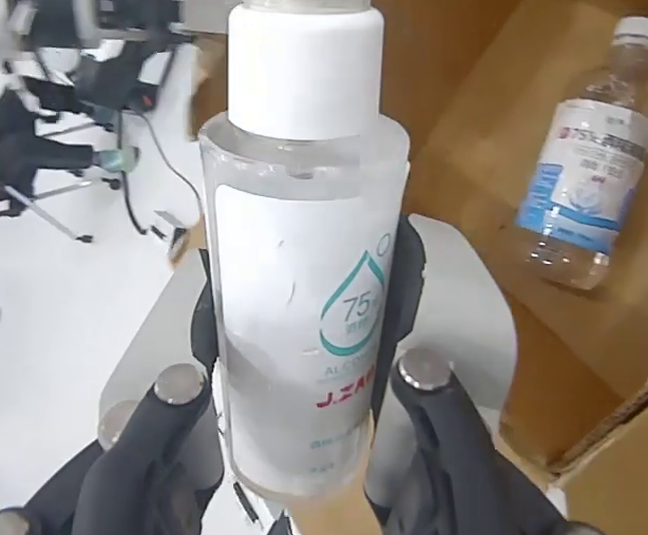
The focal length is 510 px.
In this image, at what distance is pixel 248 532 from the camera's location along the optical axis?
1622 millimetres

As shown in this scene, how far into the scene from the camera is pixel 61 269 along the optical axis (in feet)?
9.530

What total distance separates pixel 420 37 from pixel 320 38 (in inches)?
14.12

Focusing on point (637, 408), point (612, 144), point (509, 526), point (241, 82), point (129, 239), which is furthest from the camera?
point (129, 239)

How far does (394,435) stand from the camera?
8.5 centimetres

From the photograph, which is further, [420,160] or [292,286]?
[420,160]

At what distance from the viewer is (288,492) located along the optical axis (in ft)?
0.409

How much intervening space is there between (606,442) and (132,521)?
0.216 meters

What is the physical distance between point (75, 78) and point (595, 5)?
2.132 m

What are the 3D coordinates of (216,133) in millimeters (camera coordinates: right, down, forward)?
(-20, -25, 93)

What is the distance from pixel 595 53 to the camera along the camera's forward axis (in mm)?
383

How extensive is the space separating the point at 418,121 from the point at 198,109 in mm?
218

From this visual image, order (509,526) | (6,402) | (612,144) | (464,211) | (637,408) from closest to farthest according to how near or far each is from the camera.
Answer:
1. (509,526)
2. (637,408)
3. (612,144)
4. (464,211)
5. (6,402)

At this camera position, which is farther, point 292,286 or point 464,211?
point 464,211

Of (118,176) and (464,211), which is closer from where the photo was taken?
(464,211)

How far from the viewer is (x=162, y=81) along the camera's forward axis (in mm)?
2211

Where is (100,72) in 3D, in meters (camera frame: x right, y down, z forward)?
(-0.920, -0.794, 2.000)

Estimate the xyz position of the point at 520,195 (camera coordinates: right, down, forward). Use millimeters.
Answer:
(161, -59, 420)

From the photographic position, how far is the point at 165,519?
0.238 ft

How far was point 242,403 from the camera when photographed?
117 millimetres

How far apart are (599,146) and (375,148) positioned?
0.985ft

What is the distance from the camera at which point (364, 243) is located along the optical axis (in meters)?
0.096
